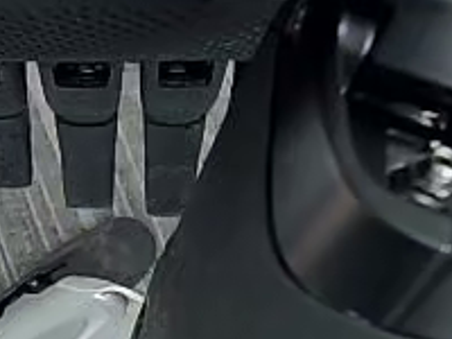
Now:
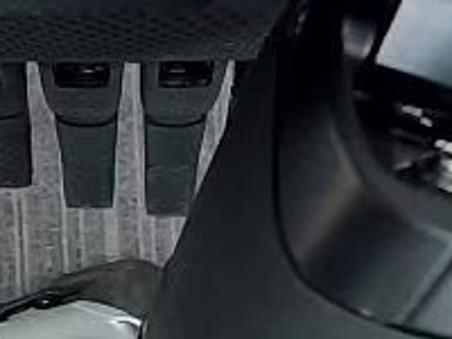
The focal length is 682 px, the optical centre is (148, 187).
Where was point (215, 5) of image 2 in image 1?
on the gripper
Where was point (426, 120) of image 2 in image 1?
on the gripper
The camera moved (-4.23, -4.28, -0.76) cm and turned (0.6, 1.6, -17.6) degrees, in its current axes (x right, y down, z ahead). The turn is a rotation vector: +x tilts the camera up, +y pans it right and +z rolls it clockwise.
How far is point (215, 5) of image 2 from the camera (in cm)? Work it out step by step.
Same point in image 1: it moves with the camera, so can't triangulate
Depth ≈ 7.9 cm
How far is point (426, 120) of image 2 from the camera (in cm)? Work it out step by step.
Same point in image 1: it moves with the camera, so can't triangulate
Depth ≈ 6.7 cm
